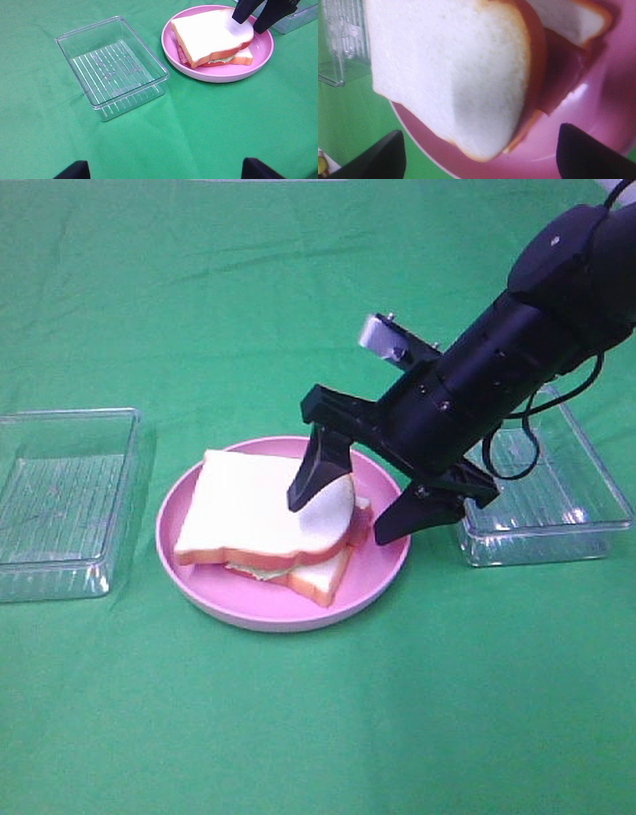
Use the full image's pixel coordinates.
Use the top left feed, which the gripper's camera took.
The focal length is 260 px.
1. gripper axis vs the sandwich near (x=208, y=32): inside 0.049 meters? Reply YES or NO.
NO
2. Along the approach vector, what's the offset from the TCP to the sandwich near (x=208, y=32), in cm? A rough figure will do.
40 centimeters
